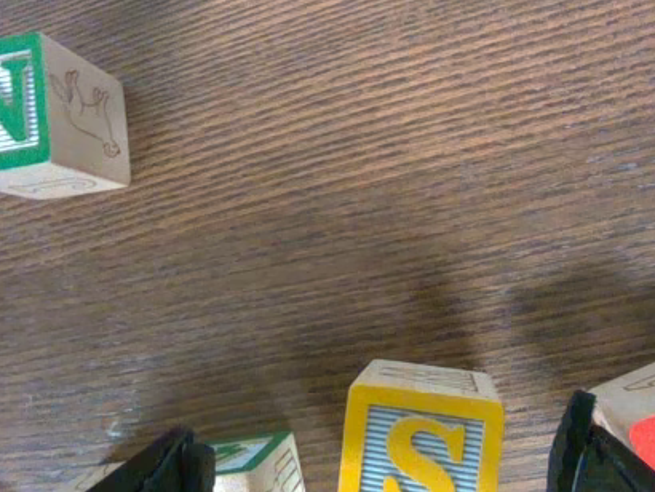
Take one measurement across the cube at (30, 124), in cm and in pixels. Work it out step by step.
True span ≈ 4.2 cm
Opposite edges: (22, 36), (37, 198)
Span in pixels = sqrt((37 - 22)^2 + (198 - 36)^2) = 163 px
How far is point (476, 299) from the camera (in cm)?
13.0
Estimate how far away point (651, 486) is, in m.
0.068
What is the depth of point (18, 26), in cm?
15.4
